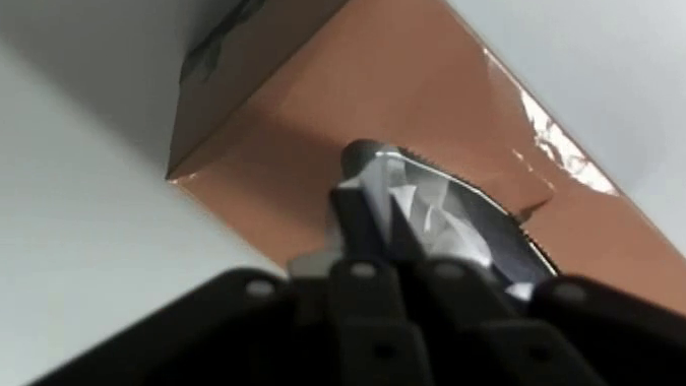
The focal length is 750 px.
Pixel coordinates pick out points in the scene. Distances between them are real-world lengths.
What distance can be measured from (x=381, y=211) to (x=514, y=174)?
0.134m

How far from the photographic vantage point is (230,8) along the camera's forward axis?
362 mm

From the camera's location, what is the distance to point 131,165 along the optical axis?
401mm

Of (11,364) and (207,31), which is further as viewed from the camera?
(11,364)

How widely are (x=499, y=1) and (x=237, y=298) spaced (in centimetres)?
30.2

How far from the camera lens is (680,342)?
117mm

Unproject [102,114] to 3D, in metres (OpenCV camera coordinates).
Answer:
(-0.128, -0.042, 0.383)

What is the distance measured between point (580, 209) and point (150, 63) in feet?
0.700

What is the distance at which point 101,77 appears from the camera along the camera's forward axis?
372 mm

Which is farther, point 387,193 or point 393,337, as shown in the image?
point 387,193

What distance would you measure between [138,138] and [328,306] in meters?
0.298

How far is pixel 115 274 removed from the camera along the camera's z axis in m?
0.438

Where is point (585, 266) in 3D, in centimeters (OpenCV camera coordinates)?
(9.3, 2.8, 31.2)

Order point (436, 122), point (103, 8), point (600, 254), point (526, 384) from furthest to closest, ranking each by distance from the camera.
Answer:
point (103, 8), point (600, 254), point (436, 122), point (526, 384)

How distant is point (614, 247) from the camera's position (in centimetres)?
31.0

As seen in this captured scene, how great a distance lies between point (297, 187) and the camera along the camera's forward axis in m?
0.264

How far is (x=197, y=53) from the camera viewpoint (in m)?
0.356

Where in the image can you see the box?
(379, 63)
